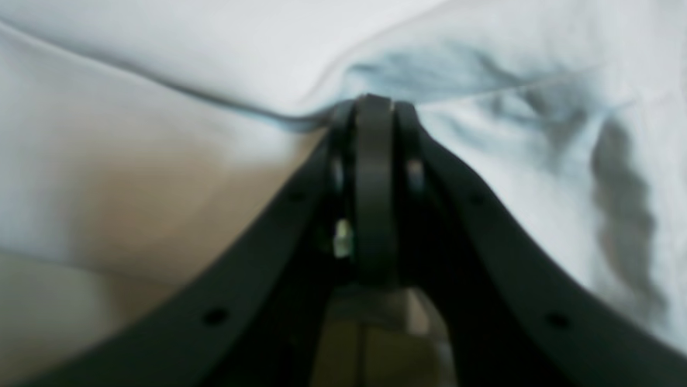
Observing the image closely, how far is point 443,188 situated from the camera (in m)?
0.09

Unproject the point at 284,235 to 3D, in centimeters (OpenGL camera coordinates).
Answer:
(-1.0, -0.7, -7.6)

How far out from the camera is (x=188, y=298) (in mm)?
64

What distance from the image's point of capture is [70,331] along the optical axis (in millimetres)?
120

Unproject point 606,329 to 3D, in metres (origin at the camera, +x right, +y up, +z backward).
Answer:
(0.035, -0.018, -0.054)

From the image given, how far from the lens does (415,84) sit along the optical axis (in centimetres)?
12.1

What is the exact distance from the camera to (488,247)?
0.07 m

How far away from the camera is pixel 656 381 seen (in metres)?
0.05

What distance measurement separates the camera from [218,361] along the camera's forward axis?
53 millimetres

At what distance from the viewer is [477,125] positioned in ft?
0.41

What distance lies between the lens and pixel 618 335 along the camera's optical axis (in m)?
0.05

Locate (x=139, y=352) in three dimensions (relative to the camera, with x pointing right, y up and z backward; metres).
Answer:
(-0.024, -0.019, -0.055)

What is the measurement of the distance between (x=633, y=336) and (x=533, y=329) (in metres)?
0.01
